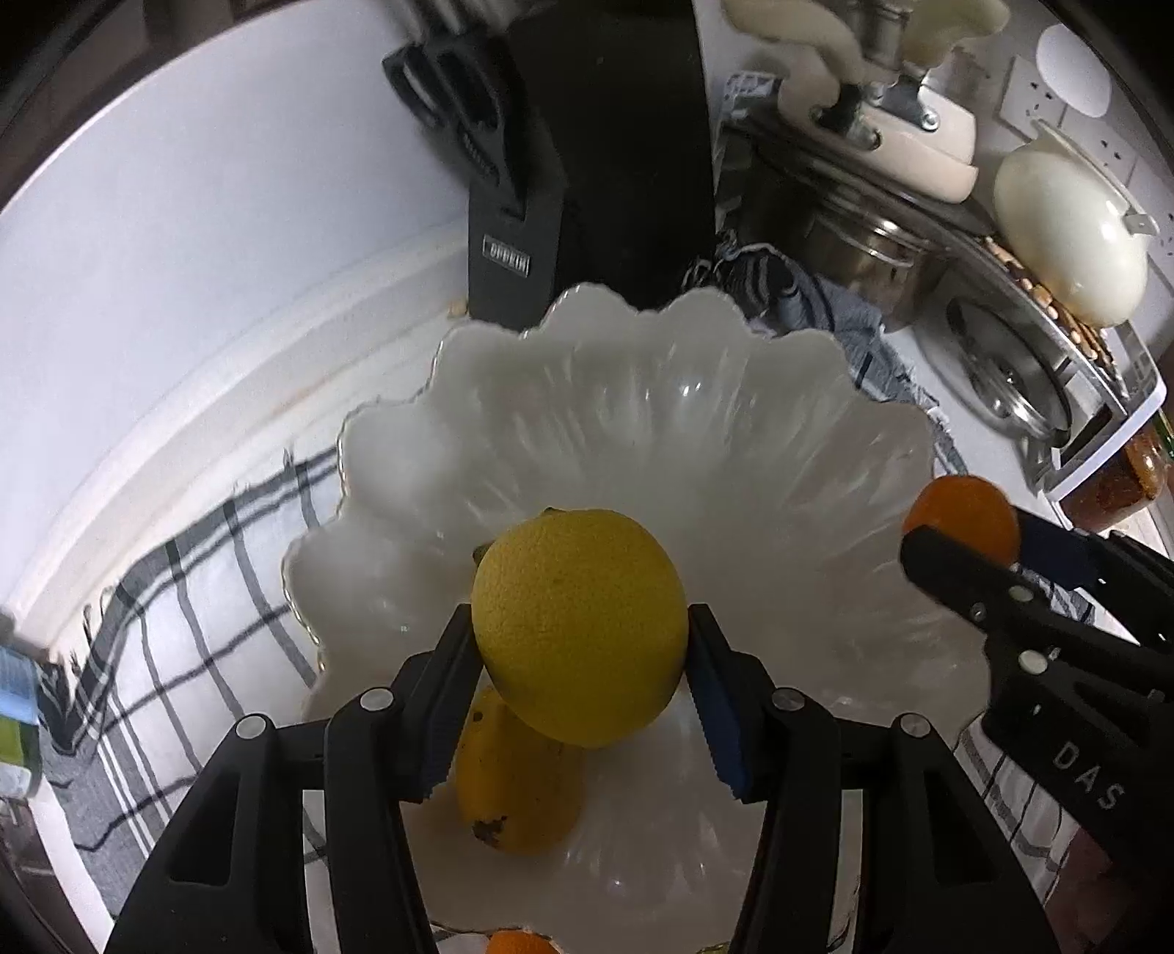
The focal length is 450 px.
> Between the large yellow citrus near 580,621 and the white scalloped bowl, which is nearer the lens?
The large yellow citrus
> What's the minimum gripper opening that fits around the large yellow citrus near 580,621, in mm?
Approximately 48 millimetres
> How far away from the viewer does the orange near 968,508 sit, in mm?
Approximately 101 millimetres
